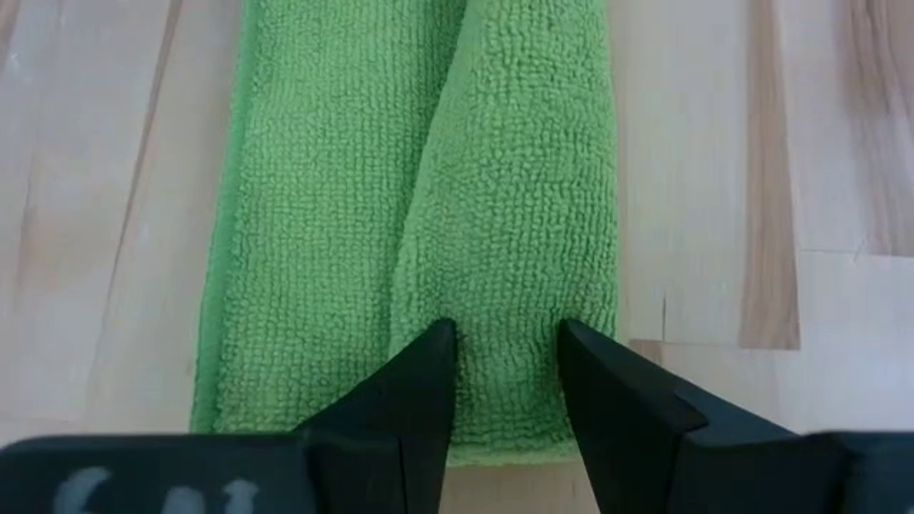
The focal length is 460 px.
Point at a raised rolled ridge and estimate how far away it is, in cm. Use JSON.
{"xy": [529, 159], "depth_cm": 10.7}
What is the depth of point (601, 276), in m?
0.106
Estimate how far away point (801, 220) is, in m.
0.111
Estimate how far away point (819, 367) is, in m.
0.106
